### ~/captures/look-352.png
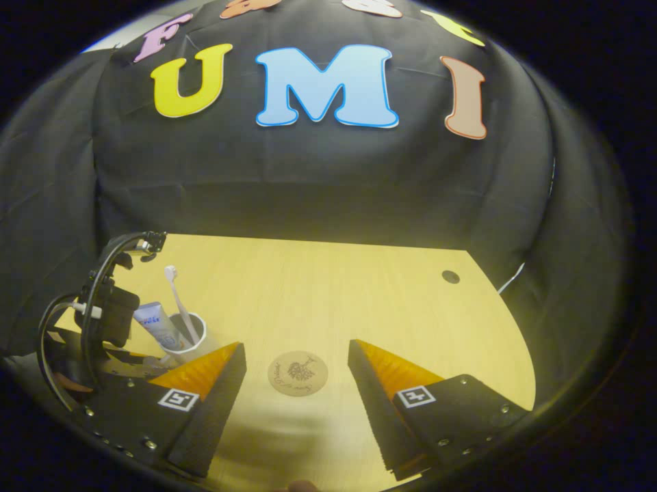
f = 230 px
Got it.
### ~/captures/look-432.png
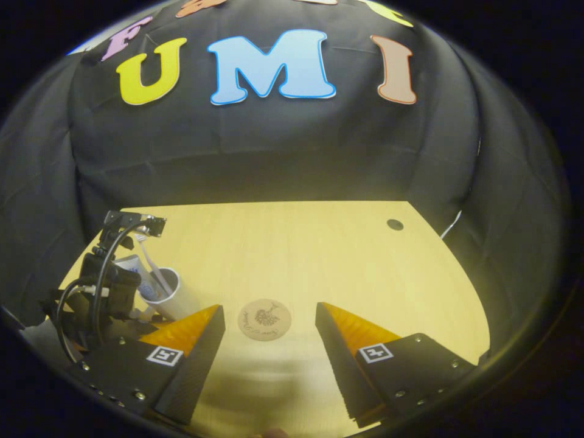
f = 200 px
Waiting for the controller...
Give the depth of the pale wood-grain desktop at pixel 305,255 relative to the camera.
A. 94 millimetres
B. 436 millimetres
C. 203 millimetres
B
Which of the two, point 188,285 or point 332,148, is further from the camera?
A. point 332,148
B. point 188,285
A
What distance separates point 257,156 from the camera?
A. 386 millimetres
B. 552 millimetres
B
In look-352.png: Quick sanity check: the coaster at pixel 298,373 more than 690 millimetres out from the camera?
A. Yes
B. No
B
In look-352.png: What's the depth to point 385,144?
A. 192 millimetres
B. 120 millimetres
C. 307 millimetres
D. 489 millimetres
D
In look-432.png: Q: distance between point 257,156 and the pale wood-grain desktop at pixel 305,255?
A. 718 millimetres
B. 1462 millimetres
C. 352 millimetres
C
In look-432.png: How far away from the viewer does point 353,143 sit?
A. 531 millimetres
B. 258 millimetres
A
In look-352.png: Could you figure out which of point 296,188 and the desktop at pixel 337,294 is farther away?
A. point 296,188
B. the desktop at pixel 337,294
A
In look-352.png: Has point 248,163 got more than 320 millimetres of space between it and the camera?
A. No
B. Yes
B
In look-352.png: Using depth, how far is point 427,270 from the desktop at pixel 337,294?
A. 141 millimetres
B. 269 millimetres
B
